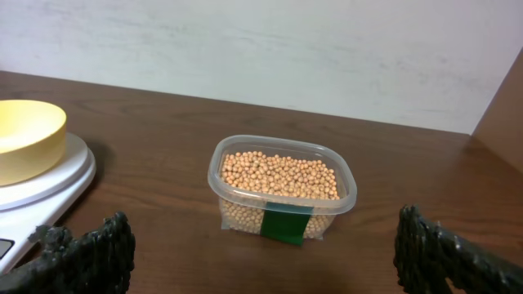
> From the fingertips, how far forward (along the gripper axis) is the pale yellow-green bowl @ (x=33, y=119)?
Something like 22.4 cm.
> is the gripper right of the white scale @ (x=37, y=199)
yes
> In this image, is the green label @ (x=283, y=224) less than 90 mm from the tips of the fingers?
no
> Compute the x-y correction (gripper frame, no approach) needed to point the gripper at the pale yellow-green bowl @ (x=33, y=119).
The in-plane displacement from the gripper axis to the pale yellow-green bowl @ (x=33, y=119) amounts to 27.0 cm to the left and 3.1 cm down.
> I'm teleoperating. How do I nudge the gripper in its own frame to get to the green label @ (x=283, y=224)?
In the gripper's frame, the offset from the fingertips to the green label @ (x=283, y=224) is 2.5 cm to the right, 12.0 cm down and 14.7 cm forward.
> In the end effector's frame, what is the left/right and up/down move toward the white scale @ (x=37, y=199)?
To center the white scale @ (x=37, y=199) on the tool axis, the gripper moves 22.5 cm to the left and 8.9 cm down.
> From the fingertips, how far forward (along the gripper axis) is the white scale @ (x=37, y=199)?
14.5 cm along the approach axis.
